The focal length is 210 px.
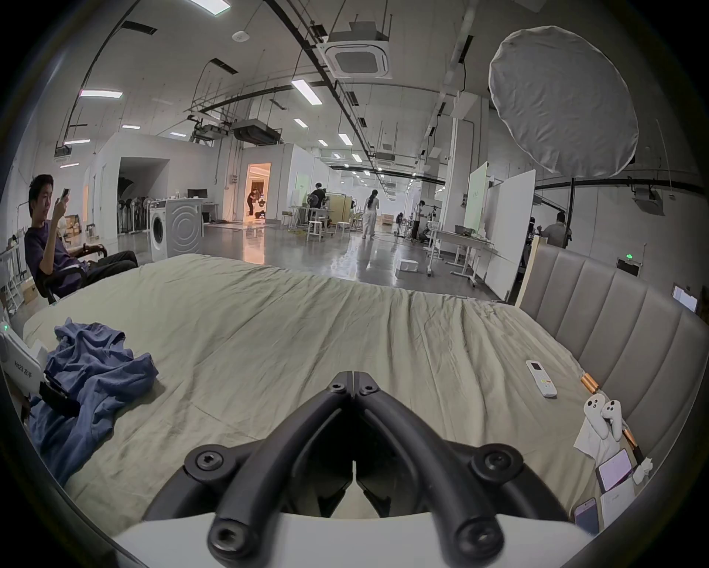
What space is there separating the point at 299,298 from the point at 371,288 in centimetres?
31.6

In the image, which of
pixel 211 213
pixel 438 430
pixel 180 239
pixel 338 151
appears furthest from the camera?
pixel 338 151

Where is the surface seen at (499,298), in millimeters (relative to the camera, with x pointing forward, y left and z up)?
(2401, -1946, -196)

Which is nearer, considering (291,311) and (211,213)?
(291,311)

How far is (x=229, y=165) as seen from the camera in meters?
5.746

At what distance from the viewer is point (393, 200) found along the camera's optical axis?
6903mm

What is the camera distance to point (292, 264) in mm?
2915

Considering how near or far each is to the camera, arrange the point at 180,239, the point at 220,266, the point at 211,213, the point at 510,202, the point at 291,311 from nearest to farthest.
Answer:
1. the point at 291,311
2. the point at 220,266
3. the point at 180,239
4. the point at 510,202
5. the point at 211,213

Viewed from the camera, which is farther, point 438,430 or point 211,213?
point 211,213

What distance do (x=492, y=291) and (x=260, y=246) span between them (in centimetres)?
413.9

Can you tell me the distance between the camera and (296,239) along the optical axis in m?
4.678

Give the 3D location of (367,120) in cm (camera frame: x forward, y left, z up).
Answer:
(607.0, -45.8, 591.2)

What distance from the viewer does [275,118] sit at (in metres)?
5.437

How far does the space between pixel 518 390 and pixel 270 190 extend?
7.866m

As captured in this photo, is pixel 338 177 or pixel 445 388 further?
pixel 338 177

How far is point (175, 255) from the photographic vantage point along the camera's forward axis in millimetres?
1916

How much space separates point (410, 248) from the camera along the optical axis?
5465 mm

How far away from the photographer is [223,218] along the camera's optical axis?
622.6 cm

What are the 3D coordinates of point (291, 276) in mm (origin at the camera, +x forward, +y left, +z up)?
(883, 273, 33)

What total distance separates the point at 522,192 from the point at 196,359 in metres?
3.271

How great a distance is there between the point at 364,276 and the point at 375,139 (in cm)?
668.8

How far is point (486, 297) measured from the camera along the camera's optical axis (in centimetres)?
251.7

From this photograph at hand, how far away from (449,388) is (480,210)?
3.707m
